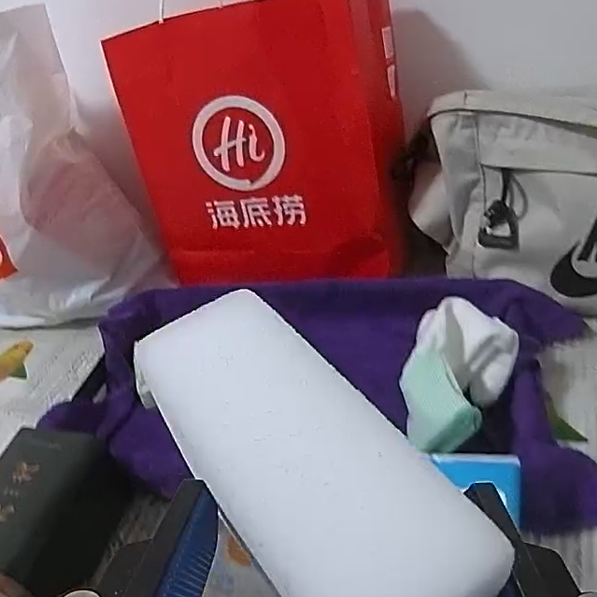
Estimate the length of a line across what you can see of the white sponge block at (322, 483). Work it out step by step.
Physical size ≈ 3.3 cm
Edges: (243, 542), (396, 430)
Size in pixels = √((396 − 243)² + (542 − 430)²) = 190 px
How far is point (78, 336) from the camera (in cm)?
54.7
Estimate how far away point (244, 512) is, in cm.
9.5
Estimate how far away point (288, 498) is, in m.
0.094
